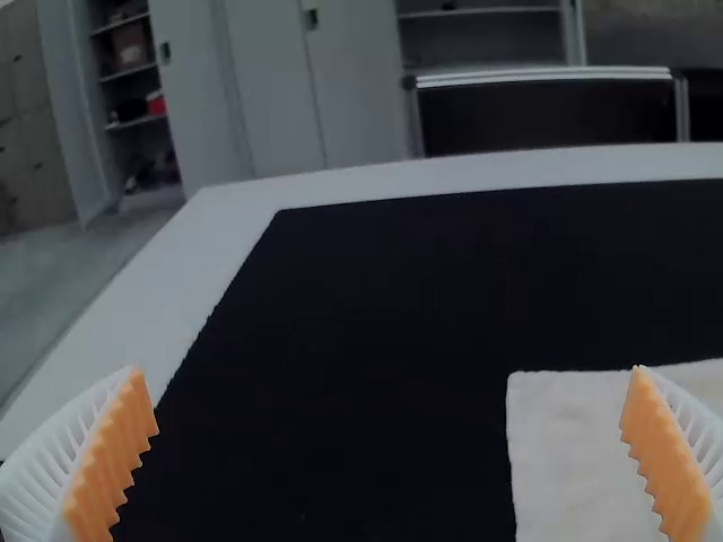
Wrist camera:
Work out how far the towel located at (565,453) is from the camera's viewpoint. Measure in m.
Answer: About 0.38 metres
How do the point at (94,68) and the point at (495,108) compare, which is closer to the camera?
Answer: The point at (495,108)
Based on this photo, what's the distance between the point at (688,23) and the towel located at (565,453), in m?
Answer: About 3.99 metres
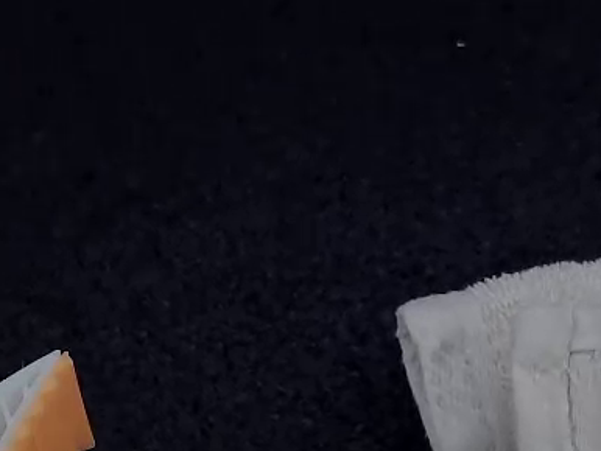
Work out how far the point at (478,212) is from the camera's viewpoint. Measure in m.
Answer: About 0.25 metres
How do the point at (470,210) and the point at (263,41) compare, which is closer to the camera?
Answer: The point at (470,210)
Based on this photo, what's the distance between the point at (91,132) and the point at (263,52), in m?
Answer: About 0.06 metres
